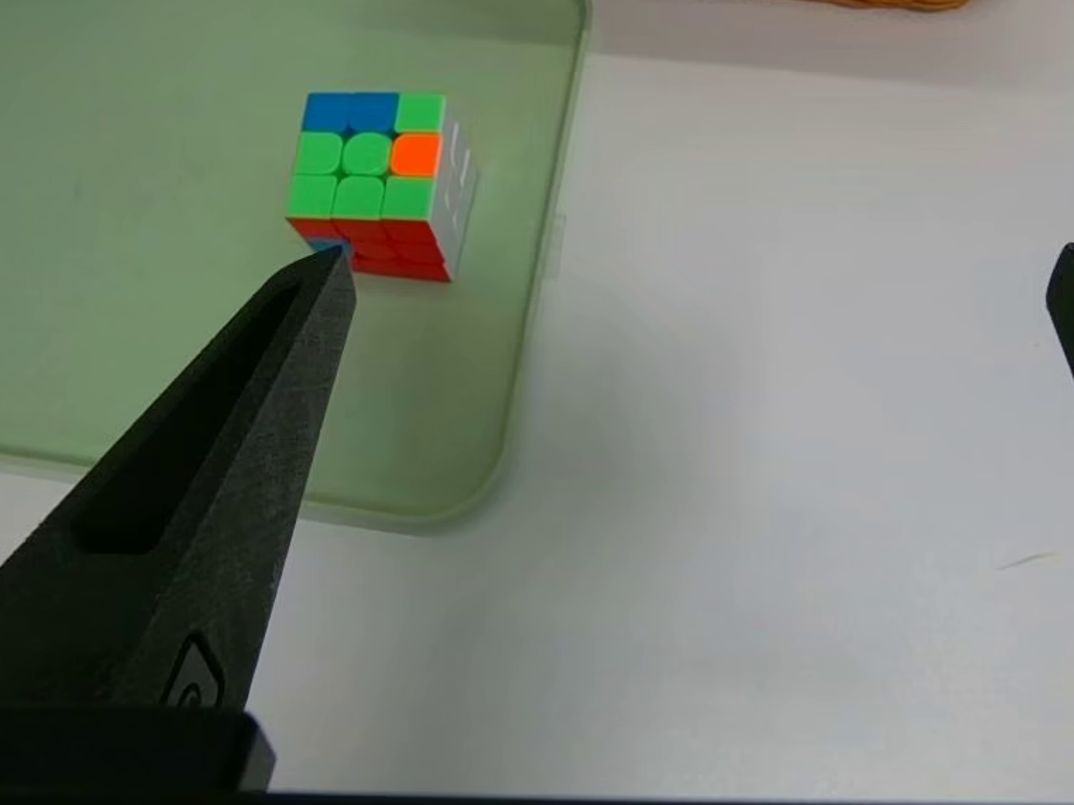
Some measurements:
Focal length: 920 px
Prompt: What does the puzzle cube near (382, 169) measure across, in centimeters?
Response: Approximately 7.2 centimeters.

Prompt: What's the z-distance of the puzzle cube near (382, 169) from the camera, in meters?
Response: 0.345 meters.

